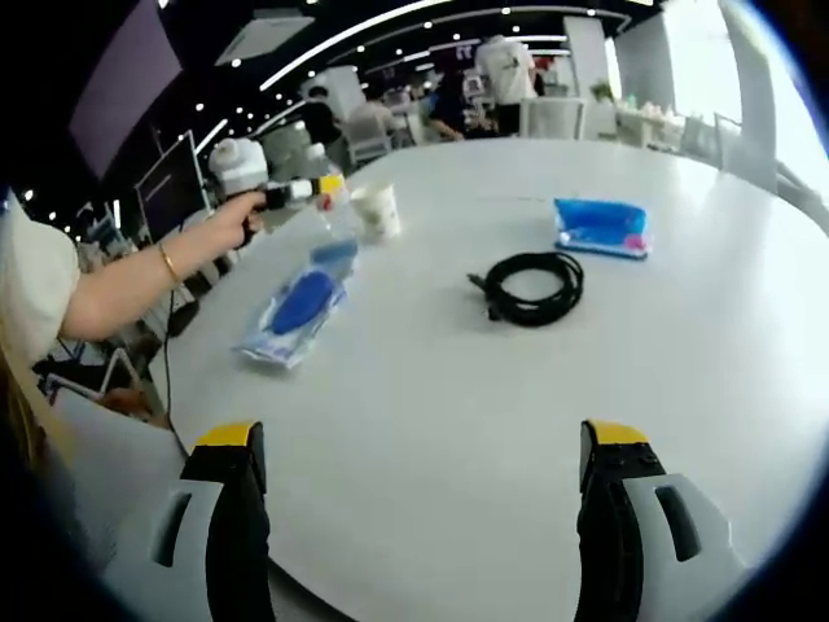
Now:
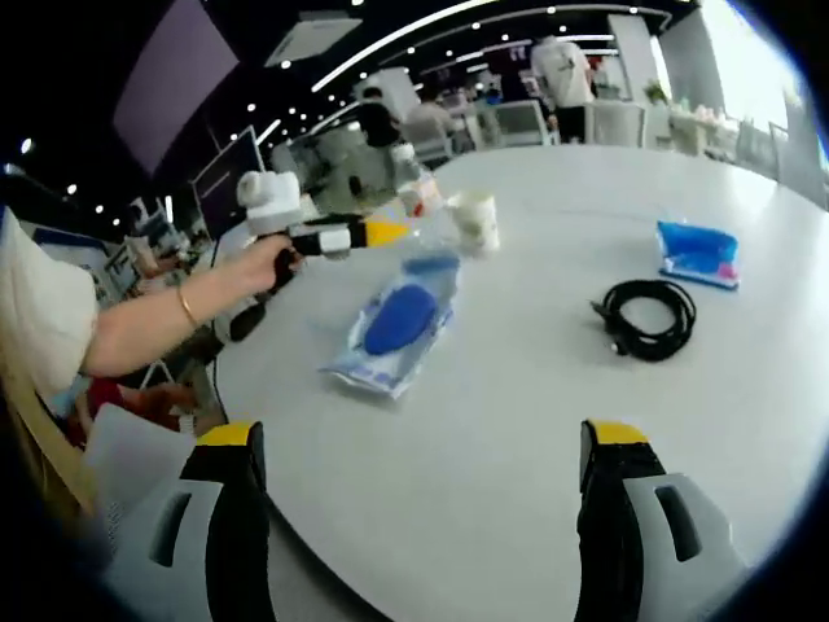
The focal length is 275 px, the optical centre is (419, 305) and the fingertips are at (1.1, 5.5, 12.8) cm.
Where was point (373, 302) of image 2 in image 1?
[283, 289]
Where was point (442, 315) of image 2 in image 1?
[334, 295]
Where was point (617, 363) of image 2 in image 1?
[492, 330]
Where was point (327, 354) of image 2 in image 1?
[241, 336]
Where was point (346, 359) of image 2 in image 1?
[255, 338]
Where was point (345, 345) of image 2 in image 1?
[256, 327]
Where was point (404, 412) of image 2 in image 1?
[300, 382]
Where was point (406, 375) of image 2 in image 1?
[298, 347]
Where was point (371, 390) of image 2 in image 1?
[269, 362]
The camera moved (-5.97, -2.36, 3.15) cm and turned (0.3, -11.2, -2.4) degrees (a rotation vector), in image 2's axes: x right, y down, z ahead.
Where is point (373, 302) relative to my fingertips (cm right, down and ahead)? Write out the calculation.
Same point in image 1: (283, 289)
Lens distortion: too large to triangulate
Estimated depth: about 36.8 cm
Right of the camera = (x - centre x) * depth / focal length = (373 - 419) * 36.8 / 275 = -6.2 cm
Down from the camera = (y - centre y) * depth / focal length = (302 - 305) * 36.8 / 275 = -0.4 cm
Offset = (right, down, depth) - fingertips = (-6.2, -0.4, 36.8) - (1.1, 5.5, 12.8) = (-7.3, -5.9, 24.0) cm
Is that point where the fingertips would close? no
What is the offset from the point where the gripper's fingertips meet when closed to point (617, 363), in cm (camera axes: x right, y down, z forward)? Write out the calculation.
Same point in image 1: (492, 330)
Lens distortion: too large to triangulate
Estimated depth: about 18.9 cm
Right of the camera: about 17.0 cm
Down from the camera: about 5.0 cm
Offset = (right, down, depth) - fingertips = (17.0, 5.0, 18.9) - (1.1, 5.5, 12.8) = (15.9, -0.5, 6.1) cm
Is that point where the fingertips would close? no
